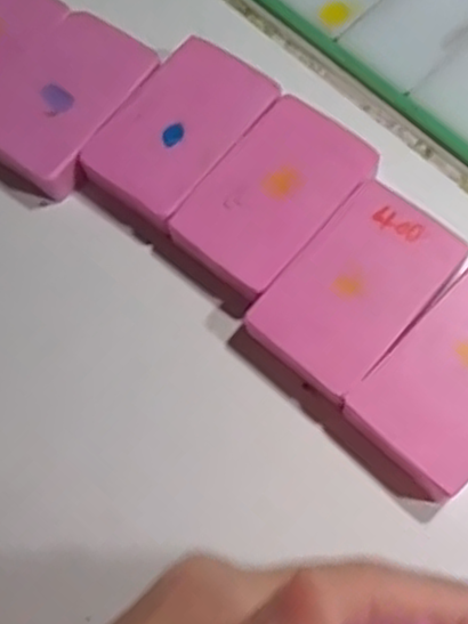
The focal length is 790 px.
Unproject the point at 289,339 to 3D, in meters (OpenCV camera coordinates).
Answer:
(0.018, 0.009, 0.263)

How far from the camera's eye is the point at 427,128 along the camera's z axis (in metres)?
0.30

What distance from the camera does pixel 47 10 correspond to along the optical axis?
31.6 cm

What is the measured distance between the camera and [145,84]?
30.1 cm

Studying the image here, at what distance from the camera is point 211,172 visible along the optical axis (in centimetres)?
28.8

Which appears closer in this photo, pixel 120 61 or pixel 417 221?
pixel 417 221

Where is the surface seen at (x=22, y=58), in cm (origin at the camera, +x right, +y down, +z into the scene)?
(-8.3, -9.9, 30.9)

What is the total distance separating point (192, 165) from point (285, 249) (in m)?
0.05

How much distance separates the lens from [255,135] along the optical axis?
29.0 centimetres

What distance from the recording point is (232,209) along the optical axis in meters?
0.28

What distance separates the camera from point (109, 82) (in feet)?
1.00

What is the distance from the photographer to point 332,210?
0.28m

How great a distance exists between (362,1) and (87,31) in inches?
4.39

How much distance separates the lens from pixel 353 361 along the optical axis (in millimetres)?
258

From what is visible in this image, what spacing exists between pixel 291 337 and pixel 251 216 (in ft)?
0.16

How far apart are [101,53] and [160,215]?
0.248 ft

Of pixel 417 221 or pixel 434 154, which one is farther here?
pixel 434 154

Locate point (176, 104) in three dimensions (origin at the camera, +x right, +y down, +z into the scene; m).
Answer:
(-0.022, -0.078, 0.297)

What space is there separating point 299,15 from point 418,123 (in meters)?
0.07

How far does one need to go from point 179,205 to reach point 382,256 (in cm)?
7.4
